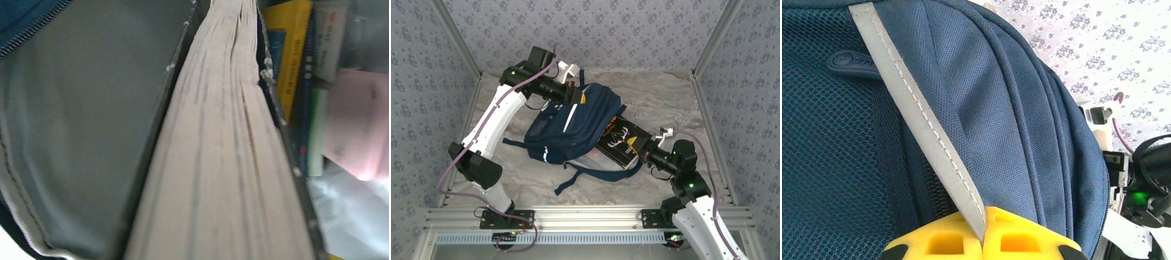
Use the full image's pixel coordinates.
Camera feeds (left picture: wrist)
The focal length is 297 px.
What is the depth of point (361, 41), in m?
0.295
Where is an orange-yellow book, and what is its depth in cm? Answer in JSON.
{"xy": [289, 47], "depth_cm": 33.1}
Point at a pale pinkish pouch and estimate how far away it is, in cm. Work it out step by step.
Position in the image: (370, 125)
Edges: (363, 180), (376, 73)
Apparent size = √((376 − 363)² + (180 − 73)²) = 108 px
Actual size ≈ 9.3 cm
Depth = focal length × actual size ÷ apparent size = 297 × 9.3 ÷ 108 = 25.6 cm
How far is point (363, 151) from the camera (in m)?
0.254
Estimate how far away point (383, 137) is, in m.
0.241
